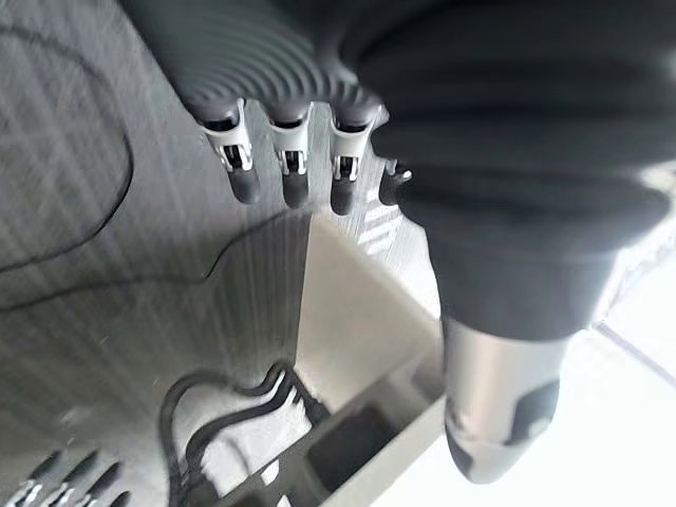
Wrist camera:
Operator: At what distance from the camera does the spot at pixel column 203, row 37 appear?
Robot: 0.095 m
Operator: is the camera less than 0.035 m away from the spot at pixel column 463, row 188
Robot: no
Operator: The spot at pixel column 243, row 274 closer than 2 m to the lens?
Robot: yes
Operator: Tell me which of the spot at pixel column 269, row 57 and the spot at pixel column 6, row 125 is more distant from the lens.
Robot: the spot at pixel column 6, row 125
Operator: In this picture, how far from the camera is the spot at pixel column 195, row 133?
Robot: 0.677 m
